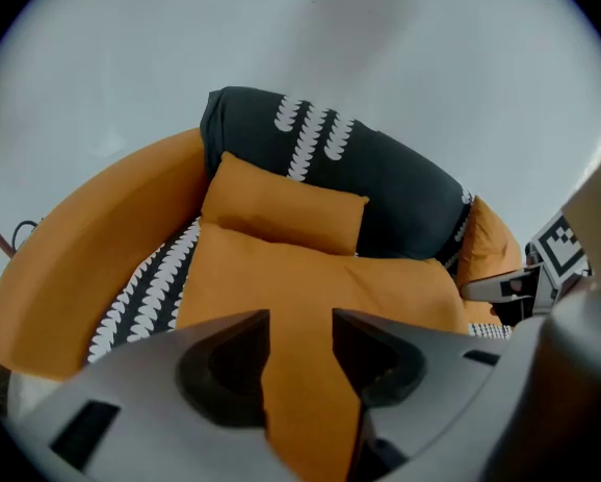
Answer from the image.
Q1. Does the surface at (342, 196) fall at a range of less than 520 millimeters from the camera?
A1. Yes.

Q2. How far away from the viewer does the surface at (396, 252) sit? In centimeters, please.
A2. 43.7 centimeters.

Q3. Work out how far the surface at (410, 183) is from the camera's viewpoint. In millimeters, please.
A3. 330 millimeters.

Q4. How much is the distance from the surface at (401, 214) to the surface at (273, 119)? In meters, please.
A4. 0.387 meters.

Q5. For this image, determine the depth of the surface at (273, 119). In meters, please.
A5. 0.281 meters.

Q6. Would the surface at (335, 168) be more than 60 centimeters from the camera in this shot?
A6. No.

